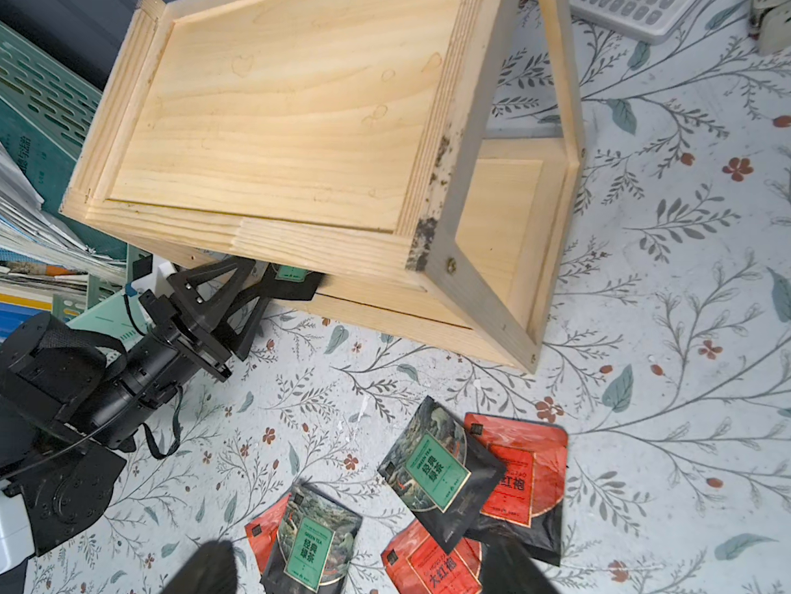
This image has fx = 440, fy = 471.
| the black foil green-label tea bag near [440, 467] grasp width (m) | 0.09 |
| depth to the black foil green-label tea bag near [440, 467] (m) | 0.36 |
